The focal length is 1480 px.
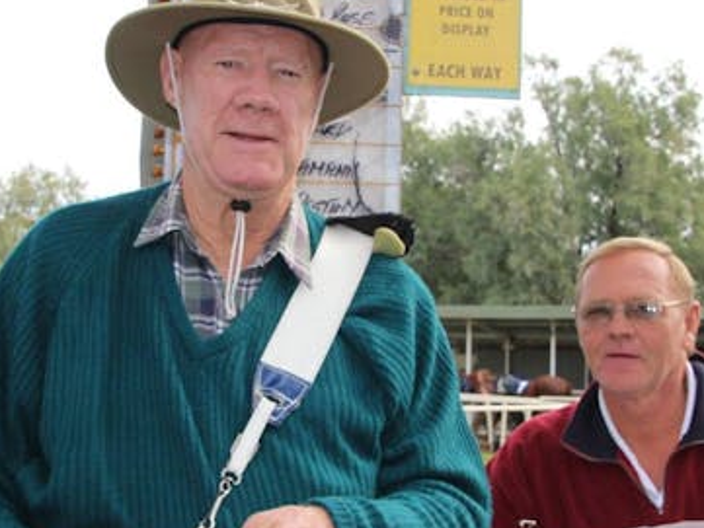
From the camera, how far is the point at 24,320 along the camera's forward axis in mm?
2353

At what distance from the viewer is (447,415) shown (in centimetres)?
247

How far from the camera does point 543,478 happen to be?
374cm

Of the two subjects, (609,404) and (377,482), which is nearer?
(377,482)

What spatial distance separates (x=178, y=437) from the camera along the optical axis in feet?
7.38

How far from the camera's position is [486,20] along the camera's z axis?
15.7 ft

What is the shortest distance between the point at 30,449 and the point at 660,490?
1.82 metres

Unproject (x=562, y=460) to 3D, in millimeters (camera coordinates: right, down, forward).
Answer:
(532, 498, 3750)

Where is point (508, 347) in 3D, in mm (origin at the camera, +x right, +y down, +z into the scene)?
(4965, 2676, 47268)

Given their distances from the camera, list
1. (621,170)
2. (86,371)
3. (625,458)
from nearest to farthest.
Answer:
(86,371) → (625,458) → (621,170)

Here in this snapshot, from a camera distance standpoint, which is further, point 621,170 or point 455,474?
point 621,170

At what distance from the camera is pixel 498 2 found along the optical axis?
15.9 ft

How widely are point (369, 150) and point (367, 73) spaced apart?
5.93 ft

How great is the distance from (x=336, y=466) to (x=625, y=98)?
64622mm

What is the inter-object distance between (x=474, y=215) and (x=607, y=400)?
196ft

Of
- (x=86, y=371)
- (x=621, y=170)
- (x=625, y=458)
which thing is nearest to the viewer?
(x=86, y=371)

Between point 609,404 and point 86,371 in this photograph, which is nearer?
point 86,371

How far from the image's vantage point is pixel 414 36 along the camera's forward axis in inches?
186

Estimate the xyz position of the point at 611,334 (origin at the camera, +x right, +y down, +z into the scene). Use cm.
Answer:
(65, 18, 371)

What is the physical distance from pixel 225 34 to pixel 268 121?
175 mm

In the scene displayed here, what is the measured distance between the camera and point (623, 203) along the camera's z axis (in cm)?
6344

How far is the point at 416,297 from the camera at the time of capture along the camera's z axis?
2.50 meters

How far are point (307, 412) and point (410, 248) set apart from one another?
458 mm
